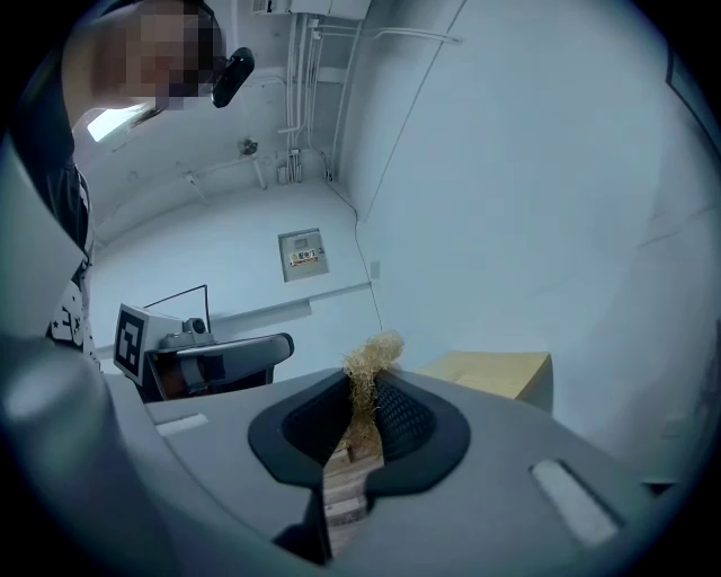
Determine whether the surface at <397, 142> or the surface at <304, 143> is closer to the camera. -> the surface at <397, 142>
Determine whether the surface at <302, 390> or the surface at <326, 265> is closer to the camera. -> the surface at <302, 390>
Determine whether the surface at <427, 273> or the surface at <300, 417> is closer to the camera. -> the surface at <300, 417>
the depth at the surface at <250, 256>? -> approx. 1524 millimetres
how far away is the surface at <427, 273> from the surface at <397, 142> -> approx. 897 millimetres
